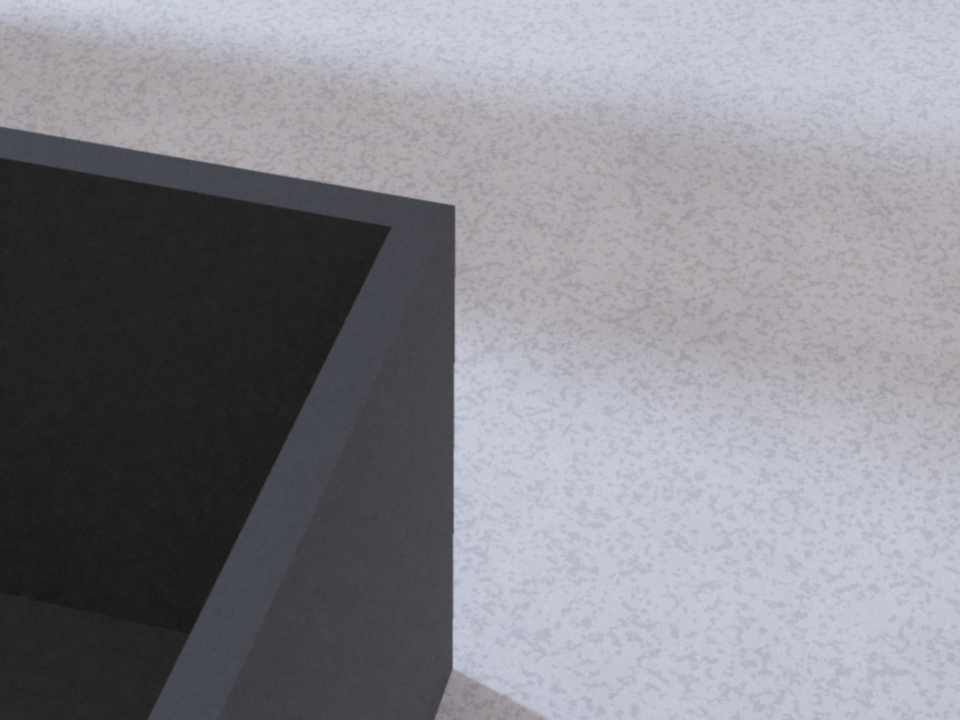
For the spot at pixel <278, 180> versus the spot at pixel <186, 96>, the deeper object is the spot at pixel <186, 96>.
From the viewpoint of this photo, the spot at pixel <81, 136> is 55.2 cm away.
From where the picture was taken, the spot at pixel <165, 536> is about 39.5 cm away.
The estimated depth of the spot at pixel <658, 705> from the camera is 40.5 cm.
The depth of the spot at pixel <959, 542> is 44.1 cm.
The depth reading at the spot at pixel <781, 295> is 50.4 cm.
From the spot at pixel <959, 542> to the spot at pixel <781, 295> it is 9.0 cm.
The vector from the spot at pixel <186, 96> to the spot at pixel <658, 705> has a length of 24.9 cm.
